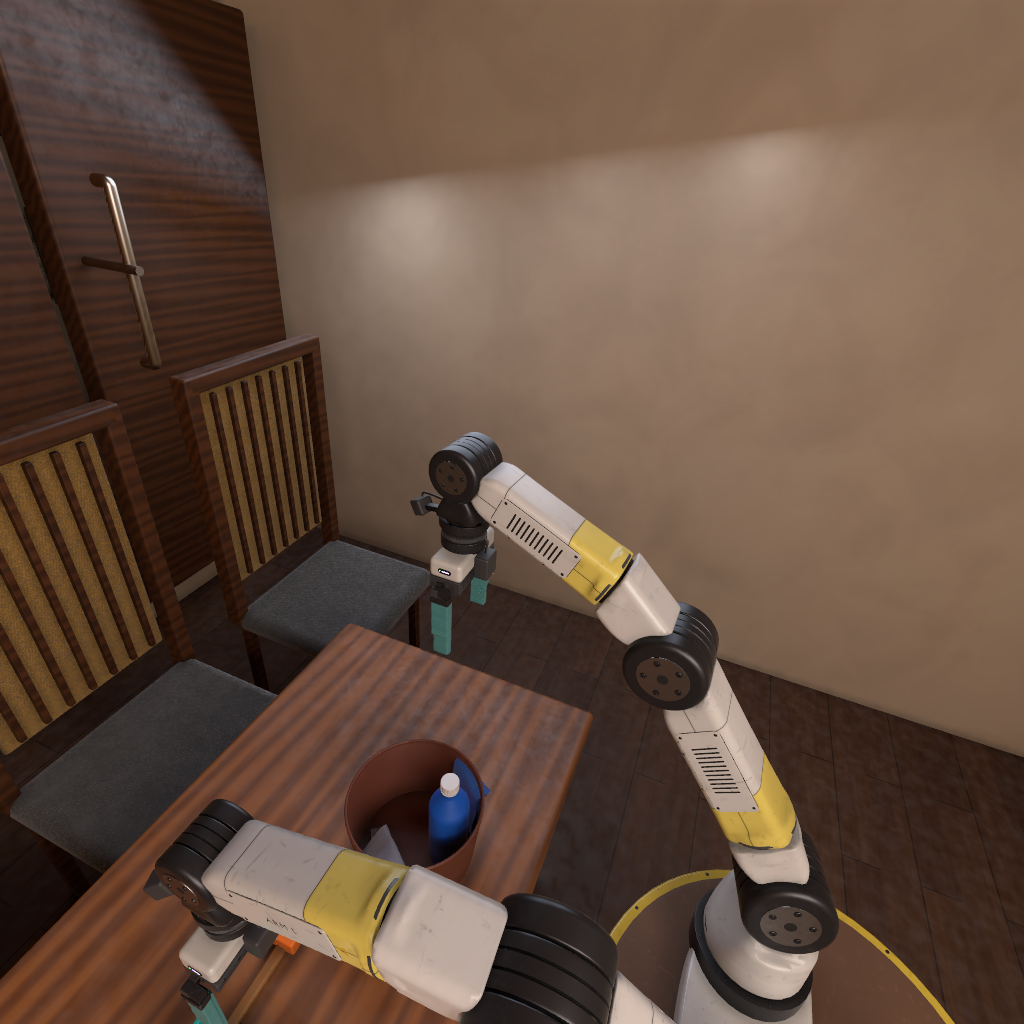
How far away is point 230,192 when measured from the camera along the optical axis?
218.1 centimetres

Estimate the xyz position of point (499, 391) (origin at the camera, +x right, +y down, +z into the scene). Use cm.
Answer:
(-5.4, -52.2, 246.1)

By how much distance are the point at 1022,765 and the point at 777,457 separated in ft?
5.366

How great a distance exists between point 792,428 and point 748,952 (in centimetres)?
173.7

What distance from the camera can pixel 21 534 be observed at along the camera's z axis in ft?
4.146

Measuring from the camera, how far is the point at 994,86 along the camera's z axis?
1490 millimetres

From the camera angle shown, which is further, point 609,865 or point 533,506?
point 609,865

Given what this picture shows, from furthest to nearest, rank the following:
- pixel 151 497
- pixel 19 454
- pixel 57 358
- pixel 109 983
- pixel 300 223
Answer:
pixel 300 223 → pixel 151 497 → pixel 57 358 → pixel 19 454 → pixel 109 983

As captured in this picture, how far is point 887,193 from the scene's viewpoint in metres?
1.671

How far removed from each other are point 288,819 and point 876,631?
7.443 feet

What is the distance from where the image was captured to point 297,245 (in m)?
2.502

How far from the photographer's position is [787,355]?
1971 mm

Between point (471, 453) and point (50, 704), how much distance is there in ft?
4.817

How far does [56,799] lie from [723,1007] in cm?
154.4

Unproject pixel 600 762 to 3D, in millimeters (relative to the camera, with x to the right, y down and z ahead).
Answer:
(337, 955, 2164)

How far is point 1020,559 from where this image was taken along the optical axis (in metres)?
1.993

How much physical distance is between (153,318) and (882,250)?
243.4 centimetres

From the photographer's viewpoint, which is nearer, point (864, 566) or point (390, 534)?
point (864, 566)

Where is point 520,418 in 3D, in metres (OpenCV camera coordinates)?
(0.037, -0.409, 2.484)

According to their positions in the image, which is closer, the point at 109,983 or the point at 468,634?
the point at 109,983

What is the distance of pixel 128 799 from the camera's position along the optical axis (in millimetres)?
1414

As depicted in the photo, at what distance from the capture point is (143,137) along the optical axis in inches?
72.32

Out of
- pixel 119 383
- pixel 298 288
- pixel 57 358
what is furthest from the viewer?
pixel 298 288
